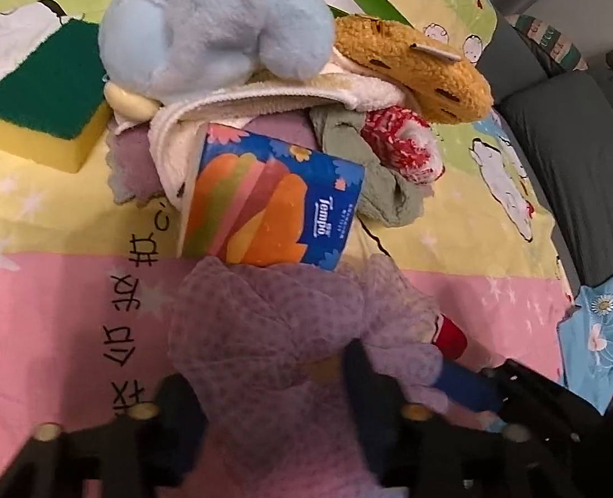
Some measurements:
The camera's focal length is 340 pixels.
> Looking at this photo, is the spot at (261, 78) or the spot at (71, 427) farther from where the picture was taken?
the spot at (261, 78)
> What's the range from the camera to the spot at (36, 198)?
0.114 m
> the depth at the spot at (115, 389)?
0.099 m
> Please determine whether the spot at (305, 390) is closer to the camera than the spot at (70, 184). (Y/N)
Y
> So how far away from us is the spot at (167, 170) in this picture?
0.123 m
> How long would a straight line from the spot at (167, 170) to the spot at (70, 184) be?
0.053 m
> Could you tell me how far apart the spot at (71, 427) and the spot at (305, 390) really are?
0.084 m
